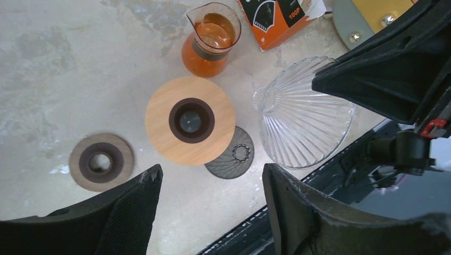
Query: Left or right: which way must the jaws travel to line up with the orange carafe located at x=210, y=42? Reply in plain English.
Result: I'd say left.
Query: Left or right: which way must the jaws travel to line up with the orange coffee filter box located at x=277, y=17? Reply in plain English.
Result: I'd say right.
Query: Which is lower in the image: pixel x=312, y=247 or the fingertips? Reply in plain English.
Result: In the image, pixel x=312, y=247 appears lower than the fingertips.
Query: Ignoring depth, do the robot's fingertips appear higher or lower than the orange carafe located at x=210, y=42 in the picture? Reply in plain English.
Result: The robot's fingertips are lower in the picture.
